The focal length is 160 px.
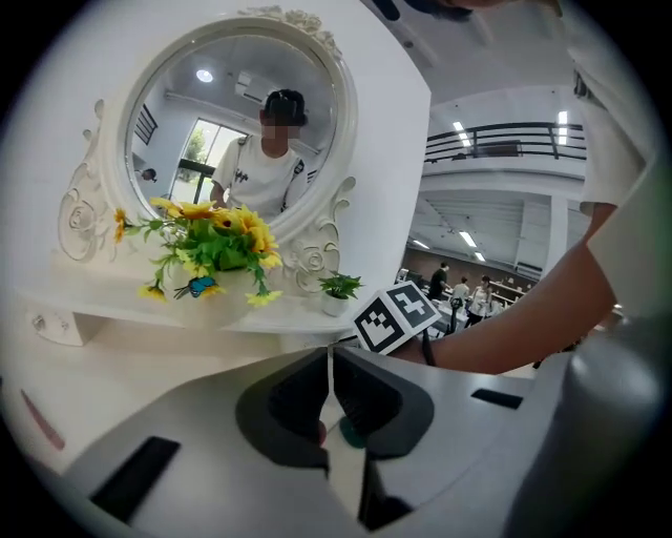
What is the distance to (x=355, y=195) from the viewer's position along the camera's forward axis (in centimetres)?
42.0

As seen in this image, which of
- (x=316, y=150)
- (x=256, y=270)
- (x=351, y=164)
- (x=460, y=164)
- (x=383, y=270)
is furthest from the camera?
(x=460, y=164)

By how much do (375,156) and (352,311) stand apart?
1.537ft

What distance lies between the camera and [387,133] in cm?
43.0

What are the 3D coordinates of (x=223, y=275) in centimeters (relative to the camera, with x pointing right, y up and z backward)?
(-13.2, -0.9, -16.9)

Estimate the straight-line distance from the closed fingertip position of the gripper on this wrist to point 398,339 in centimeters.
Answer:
7.4

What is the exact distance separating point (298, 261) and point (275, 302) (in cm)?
10.2

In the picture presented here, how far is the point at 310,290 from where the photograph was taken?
0.381 meters

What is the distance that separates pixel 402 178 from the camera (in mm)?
527

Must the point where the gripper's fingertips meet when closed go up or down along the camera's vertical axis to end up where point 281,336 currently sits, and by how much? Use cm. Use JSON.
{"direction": "down", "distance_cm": 7.8}

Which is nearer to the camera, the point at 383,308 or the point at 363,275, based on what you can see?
the point at 383,308

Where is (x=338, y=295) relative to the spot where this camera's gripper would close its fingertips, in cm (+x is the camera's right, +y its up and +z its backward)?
(0.5, -0.3, -21.1)

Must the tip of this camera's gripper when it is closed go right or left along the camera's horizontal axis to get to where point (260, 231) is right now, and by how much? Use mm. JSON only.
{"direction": "left", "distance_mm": 90}

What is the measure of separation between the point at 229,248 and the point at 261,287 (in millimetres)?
54

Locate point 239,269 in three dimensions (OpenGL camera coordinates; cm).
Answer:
(-12.4, -0.2, -19.4)

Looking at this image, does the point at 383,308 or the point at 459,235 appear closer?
the point at 383,308

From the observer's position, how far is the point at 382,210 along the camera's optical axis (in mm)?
504

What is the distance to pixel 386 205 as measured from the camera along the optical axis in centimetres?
50.8

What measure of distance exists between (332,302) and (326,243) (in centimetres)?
14.8

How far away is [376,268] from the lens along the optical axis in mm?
555

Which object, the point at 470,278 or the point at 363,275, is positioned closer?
the point at 363,275

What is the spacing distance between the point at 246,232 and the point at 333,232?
0.797 ft

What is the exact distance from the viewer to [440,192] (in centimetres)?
222.8

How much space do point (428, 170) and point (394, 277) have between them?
8.841 feet

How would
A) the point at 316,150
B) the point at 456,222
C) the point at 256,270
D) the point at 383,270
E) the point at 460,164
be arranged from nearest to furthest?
the point at 256,270 → the point at 316,150 → the point at 383,270 → the point at 460,164 → the point at 456,222

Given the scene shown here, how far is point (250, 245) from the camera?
0.551 feet

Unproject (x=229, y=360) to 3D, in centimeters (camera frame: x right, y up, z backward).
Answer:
(-18.1, -16.3, -22.5)
